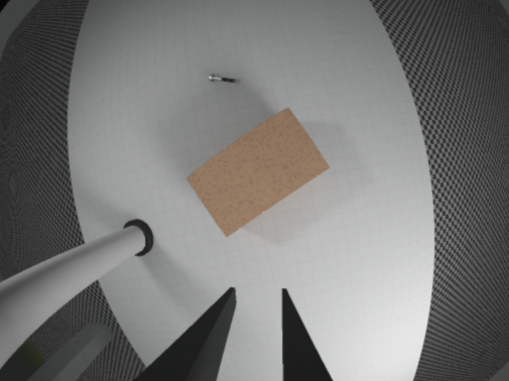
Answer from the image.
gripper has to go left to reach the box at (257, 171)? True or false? true
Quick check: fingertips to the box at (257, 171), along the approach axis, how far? The box at (257, 171) lies ahead of the gripper tips, along the gripper axis, by 248 millimeters.
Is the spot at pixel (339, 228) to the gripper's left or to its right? With respect to the fingers, the spot at pixel (339, 228) is located on the right.
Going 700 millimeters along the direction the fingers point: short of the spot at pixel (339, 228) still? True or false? false
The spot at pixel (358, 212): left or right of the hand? The side of the gripper that the spot at pixel (358, 212) is on is the right.
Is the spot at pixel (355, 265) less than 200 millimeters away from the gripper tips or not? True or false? false
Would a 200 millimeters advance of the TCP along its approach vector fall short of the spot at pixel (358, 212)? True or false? true
